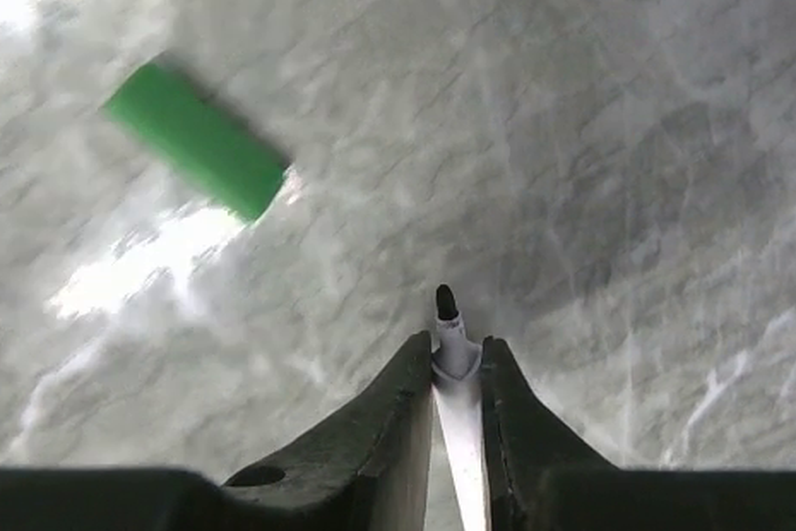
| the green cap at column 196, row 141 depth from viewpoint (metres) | 0.115 |
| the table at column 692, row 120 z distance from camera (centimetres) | 13.2 |
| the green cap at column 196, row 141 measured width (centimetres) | 1.2 |
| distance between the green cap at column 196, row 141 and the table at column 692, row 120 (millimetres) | 92 |
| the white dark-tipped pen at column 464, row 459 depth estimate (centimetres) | 16.3 |
